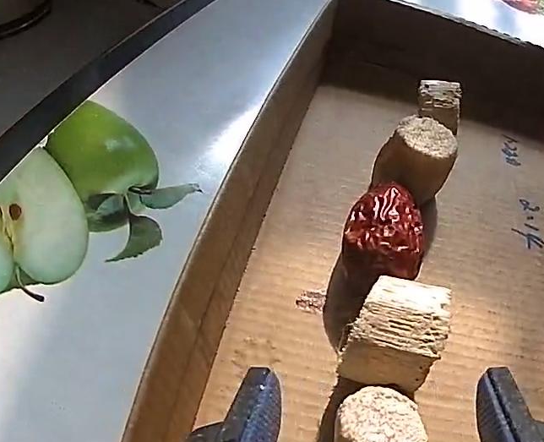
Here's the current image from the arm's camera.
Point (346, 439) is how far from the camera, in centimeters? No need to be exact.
12cm

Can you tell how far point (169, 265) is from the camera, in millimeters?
175mm

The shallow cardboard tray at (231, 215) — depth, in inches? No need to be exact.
6in

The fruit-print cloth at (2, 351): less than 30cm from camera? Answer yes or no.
yes

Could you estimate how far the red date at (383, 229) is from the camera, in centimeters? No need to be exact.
16cm

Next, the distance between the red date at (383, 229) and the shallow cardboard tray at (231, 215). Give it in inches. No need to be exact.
2in

